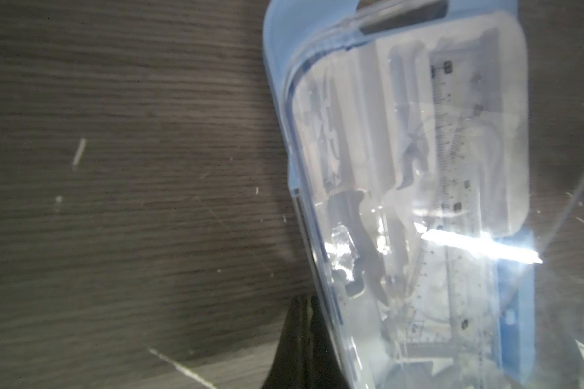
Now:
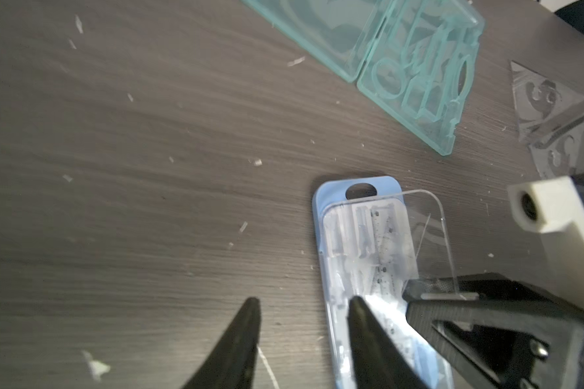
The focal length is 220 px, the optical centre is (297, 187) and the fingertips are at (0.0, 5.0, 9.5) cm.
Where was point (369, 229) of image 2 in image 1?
[424, 113]
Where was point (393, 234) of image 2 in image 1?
[483, 121]
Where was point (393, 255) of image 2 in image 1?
[480, 171]
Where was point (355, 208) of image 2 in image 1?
[387, 53]
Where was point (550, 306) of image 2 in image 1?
out of view
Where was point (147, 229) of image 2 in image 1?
out of view
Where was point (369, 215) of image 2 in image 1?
[427, 72]
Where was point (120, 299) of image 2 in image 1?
out of view
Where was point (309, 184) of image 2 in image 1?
[245, 7]
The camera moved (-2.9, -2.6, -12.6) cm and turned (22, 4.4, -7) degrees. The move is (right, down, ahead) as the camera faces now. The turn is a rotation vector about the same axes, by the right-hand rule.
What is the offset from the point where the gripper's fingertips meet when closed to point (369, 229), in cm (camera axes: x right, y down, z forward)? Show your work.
Match in image 1: (424, 113)
Lens distortion: small
Without the rotation = (424, 113) rotated by (-22, -4.4, 7) degrees = (400, 215)
Parallax in x = 400 − 369 = 31 px
Pixels from centre = 400 − 297 = 103 px
Depth = (focal length × move right − pixels from centre × move ahead) ÷ parallax = (220 × (-2.9) − 103 × (-12.6)) ÷ 31 = (-638 − (-1297.8)) ÷ 31 = 659.8 ÷ 31 = 21.3 cm
Right of the camera ≈ 7.0 cm
Down from the camera ≈ 3.9 cm
From the fingertips = (right, down, depth) − fingertips = (7.0, 3.9, 21.3) − (0.0, 5.0, 9.5) = (7.0, -1.1, 11.8) cm
Would the fingertips close on that exact spot? no
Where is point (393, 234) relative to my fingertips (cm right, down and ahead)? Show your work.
Match in image 1: (483, 121)
Lens distortion: small
Without the rotation = (483, 121) rotated by (-22, -4.4, 7) degrees = (454, 229)
Parallax in x = 454 − 393 = 61 px
Pixels from centre = 454 − 297 = 157 px
Depth = (focal length × move right − pixels from centre × move ahead) ÷ parallax = (220 × (-2.9) − 157 × (-12.6)) ÷ 61 = (-638 − (-1978.2)) ÷ 61 = 1340.2 ÷ 61 = 22.0 cm
Right of the camera ≈ 9.6 cm
Down from the camera ≈ 4.5 cm
From the fingertips = (right, down, depth) − fingertips = (9.6, 4.5, 22.0) − (0.0, 5.0, 9.5) = (9.6, -0.5, 12.5) cm
Would the fingertips close on that exact spot? no
